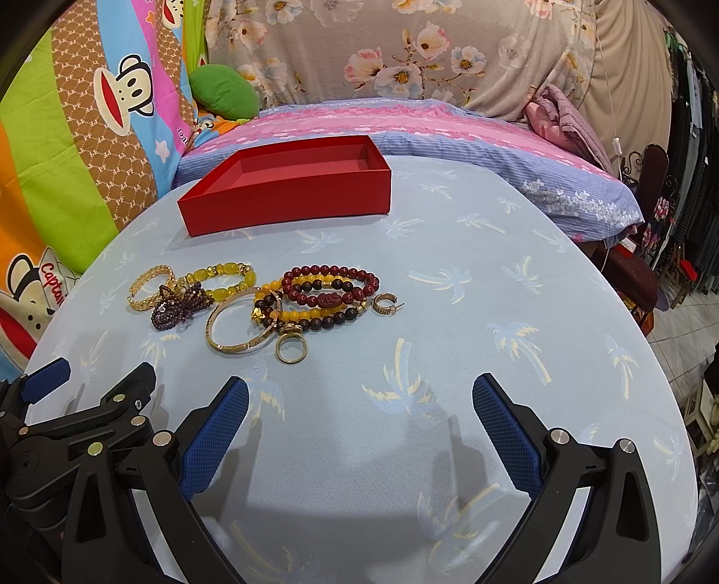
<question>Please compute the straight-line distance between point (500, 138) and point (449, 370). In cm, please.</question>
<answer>It comes to 75.6 centimeters.</answer>
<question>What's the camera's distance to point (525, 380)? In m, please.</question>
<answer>Depth: 0.144 meters.</answer>
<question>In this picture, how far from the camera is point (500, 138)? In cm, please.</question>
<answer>Depth: 61.0 centimeters.</answer>
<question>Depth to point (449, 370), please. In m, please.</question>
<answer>Its depth is about 0.154 meters.</answer>
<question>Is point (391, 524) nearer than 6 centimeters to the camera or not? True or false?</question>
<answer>false</answer>
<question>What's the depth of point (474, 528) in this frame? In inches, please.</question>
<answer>About 3.5 inches from the camera.</answer>
